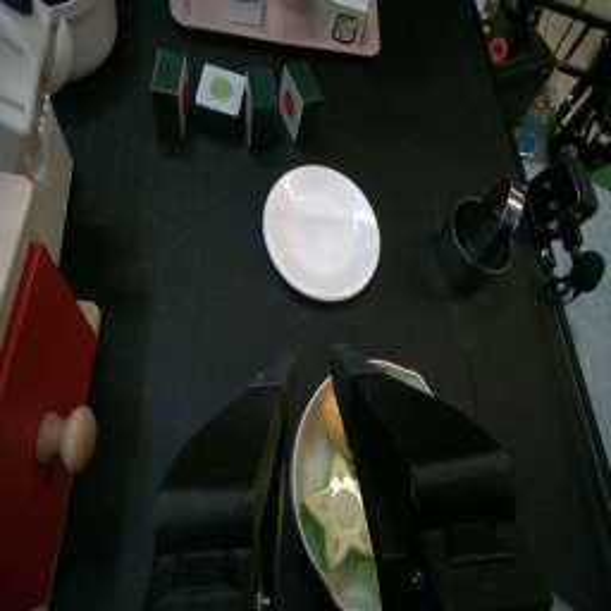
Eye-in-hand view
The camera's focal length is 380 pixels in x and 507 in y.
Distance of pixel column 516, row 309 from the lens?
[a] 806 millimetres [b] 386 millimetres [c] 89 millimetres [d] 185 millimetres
b
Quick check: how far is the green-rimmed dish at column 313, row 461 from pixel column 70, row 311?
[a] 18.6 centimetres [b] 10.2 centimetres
a
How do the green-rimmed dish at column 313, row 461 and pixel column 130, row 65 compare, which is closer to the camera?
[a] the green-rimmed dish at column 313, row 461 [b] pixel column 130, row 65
a
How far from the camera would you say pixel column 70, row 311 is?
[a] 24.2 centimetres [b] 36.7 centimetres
a
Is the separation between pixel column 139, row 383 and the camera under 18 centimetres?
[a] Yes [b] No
b
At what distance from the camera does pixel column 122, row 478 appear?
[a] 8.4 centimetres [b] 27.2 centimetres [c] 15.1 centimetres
b
